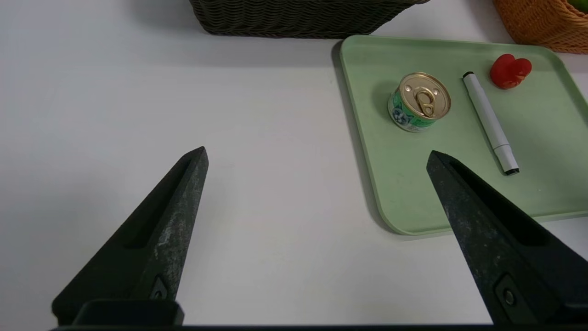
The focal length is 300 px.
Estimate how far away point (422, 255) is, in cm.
30.4
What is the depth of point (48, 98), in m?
0.289
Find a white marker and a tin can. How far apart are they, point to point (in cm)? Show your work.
White marker: pixel (487, 115), depth ~ 38.4 cm
Tin can: pixel (419, 102), depth ~ 33.8 cm
Difference in the image plane ~ 10.9 cm
Depth difference = 38.4 - 33.8 = 4.6 cm
Total distance = sqrt(difference in the image plane**2 + depth difference**2) = sqrt(10.9**2 + 4.6**2) = 11.8 cm
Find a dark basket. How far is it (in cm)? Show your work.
Location: (296, 19)
Edges: (198, 19), (391, 19)
Size in pixels = 391 - 198 = 193 px
True size ~ 23.4 cm
Distance = focal length * true size / size in pixels = 300 * 23.4 / 193 = 36.4 cm
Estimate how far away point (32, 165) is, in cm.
26.1
